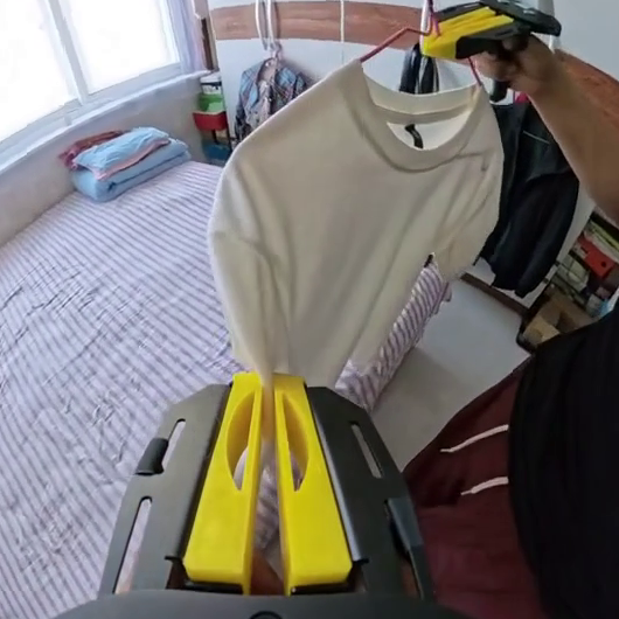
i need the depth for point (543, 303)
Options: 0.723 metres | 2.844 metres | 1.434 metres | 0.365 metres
1.434 metres
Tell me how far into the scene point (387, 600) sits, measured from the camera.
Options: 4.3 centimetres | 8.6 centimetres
4.3 centimetres
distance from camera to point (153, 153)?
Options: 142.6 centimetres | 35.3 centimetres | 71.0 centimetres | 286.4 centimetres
142.6 centimetres
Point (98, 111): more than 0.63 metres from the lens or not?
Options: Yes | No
Yes
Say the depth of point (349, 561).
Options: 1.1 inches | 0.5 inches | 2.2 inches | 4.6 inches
2.2 inches
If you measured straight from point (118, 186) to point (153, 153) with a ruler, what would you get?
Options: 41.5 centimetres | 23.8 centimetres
23.8 centimetres
